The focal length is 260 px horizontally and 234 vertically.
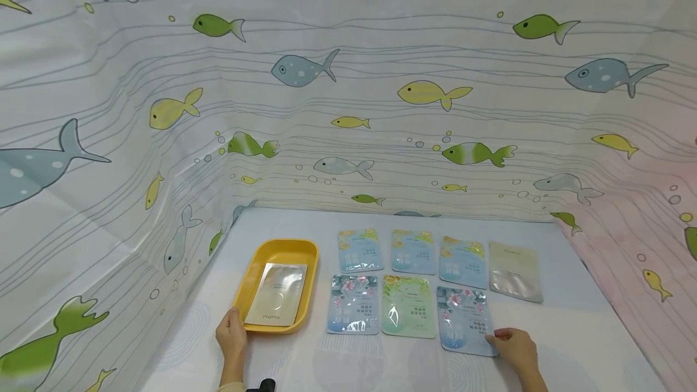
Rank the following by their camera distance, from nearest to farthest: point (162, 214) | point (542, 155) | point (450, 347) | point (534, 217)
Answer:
point (162, 214)
point (450, 347)
point (542, 155)
point (534, 217)

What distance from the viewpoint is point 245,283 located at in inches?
23.54

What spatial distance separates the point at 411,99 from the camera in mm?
553

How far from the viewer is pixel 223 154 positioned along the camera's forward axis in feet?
2.072

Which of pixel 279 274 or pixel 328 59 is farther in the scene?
pixel 279 274

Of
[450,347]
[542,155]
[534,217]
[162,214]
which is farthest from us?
[534,217]

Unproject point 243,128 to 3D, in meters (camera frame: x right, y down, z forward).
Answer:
(-0.273, -0.188, 0.637)

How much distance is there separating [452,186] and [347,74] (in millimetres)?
427

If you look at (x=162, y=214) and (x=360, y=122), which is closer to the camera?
(x=162, y=214)

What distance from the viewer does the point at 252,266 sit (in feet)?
2.035

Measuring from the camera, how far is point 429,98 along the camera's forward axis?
550 millimetres

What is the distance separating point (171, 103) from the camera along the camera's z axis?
1.606 feet

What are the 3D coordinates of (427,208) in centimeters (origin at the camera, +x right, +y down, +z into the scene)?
(22.6, 4.2, 77.9)

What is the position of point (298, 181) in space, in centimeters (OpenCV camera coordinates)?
(-16.3, -5.0, 76.1)

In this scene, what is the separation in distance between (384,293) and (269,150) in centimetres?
48.5

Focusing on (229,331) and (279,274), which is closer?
(229,331)

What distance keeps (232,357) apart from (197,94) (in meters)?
0.578

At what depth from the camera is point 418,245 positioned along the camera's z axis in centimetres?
72.3

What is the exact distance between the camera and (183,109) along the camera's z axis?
0.519 metres

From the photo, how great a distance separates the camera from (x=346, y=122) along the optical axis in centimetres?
60.6

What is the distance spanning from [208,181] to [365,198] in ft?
1.402

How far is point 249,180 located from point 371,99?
42.9 cm

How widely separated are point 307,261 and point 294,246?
0.211 feet
